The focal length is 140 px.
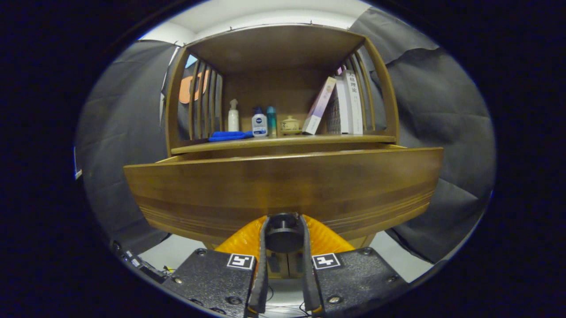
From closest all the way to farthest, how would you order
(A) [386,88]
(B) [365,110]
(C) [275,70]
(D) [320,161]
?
(D) [320,161] → (A) [386,88] → (B) [365,110] → (C) [275,70]

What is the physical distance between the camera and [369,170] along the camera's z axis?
0.140m

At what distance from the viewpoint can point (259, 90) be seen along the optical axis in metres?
0.556

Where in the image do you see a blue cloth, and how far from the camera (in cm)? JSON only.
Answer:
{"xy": [230, 135], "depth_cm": 44.7}

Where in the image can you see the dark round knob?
(283, 233)

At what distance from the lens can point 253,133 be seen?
543mm

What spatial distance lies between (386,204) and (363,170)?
80 millimetres

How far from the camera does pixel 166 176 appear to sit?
0.448 ft

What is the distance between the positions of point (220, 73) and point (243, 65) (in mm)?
122

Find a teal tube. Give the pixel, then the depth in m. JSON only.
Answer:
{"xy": [271, 121], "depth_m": 0.555}

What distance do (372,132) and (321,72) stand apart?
43.4 cm

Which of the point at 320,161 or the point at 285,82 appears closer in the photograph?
the point at 320,161

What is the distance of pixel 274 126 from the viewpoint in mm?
563

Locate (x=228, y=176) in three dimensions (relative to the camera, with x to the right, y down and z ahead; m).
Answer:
(-0.061, 0.019, 0.138)

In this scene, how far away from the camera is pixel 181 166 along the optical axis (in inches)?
5.27

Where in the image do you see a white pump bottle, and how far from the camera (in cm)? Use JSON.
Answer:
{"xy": [233, 115], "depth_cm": 53.3}

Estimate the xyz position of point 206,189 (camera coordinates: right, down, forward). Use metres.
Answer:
(-0.092, 0.038, 0.141)

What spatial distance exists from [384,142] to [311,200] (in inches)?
9.61

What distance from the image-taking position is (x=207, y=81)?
0.400m

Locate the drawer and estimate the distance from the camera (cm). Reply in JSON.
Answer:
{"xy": [283, 185], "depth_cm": 14.1}

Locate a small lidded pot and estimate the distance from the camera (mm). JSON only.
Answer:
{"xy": [290, 124], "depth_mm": 503}

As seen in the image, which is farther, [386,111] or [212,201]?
[386,111]

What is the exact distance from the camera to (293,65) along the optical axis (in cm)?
48.8
